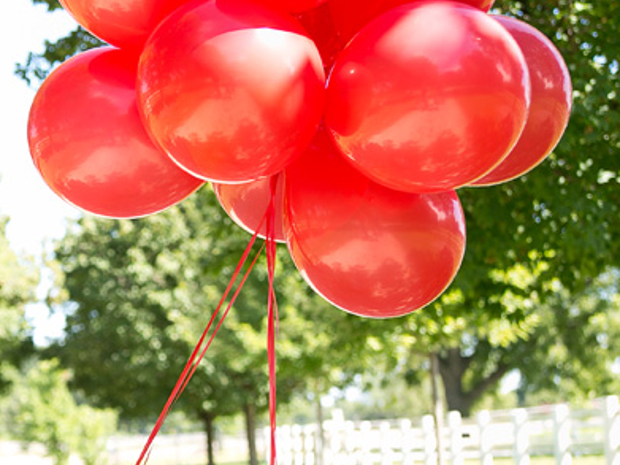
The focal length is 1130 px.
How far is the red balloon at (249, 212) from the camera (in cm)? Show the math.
Edge pixels: (212, 185), (283, 185)
True span ≈ 25.3 cm
Span in the image = 283 − 212 = 71 px
Distance from the camera = focal length × true span ÷ span in the image = 1130 × 25.3 ÷ 71 = 402.7 cm
